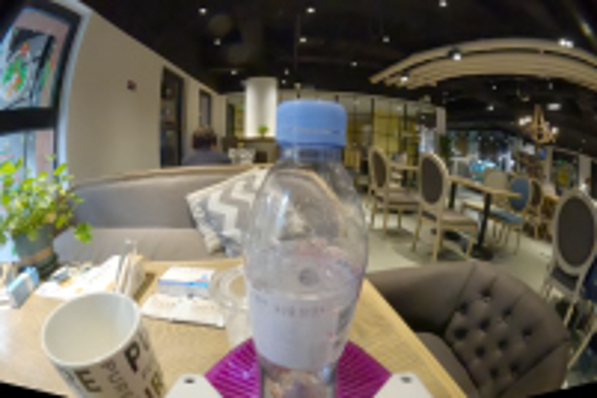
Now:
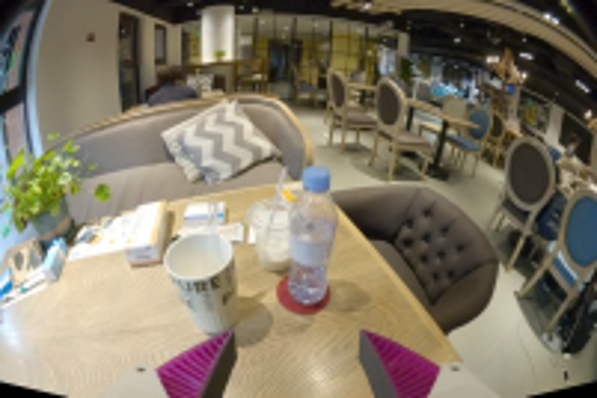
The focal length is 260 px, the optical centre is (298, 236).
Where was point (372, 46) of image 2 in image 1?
[412, 125]
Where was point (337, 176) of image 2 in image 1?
[376, 258]
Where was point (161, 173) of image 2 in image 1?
[180, 238]
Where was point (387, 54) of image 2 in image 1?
[426, 134]
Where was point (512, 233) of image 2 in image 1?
[558, 304]
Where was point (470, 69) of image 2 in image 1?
[505, 140]
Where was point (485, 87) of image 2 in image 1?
[520, 156]
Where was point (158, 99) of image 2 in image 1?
[191, 161]
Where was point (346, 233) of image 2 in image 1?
[384, 325]
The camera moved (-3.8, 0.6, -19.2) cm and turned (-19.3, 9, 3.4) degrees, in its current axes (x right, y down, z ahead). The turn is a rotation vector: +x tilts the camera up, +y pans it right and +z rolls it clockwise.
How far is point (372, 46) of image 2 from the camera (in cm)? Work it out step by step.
Match in image 1: (412, 125)
Lens distortion: too large to triangulate
Depth by eye ≈ 508.7 cm
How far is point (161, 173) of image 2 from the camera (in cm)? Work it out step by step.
Match in image 1: (180, 238)
Lens distortion: too large to triangulate
Depth by eye ≈ 121.9 cm
